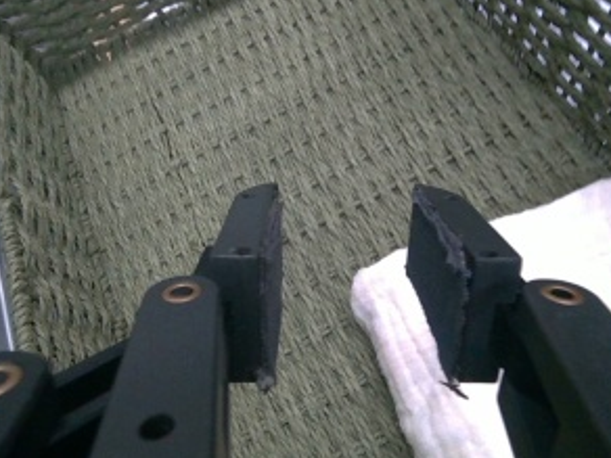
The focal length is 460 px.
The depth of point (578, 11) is 0.187 metres.
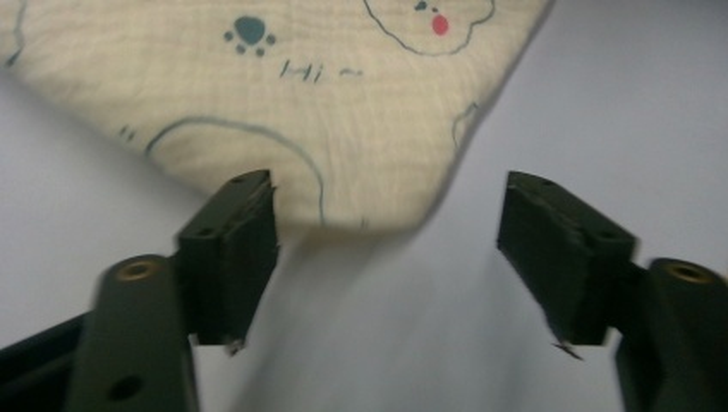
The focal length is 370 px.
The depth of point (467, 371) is 0.117 metres.
